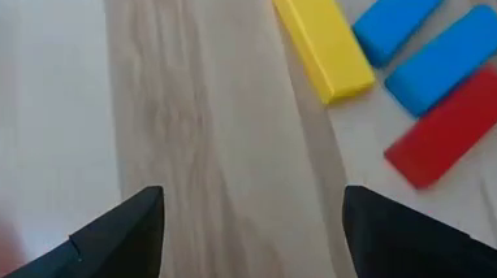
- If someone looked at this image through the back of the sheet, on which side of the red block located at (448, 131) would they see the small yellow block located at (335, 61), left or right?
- right
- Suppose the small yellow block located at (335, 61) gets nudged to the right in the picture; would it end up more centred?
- no
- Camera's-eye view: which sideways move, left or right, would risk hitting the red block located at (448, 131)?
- right
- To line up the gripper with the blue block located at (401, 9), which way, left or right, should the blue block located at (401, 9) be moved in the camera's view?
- left
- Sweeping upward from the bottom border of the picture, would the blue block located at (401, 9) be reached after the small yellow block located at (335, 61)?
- yes
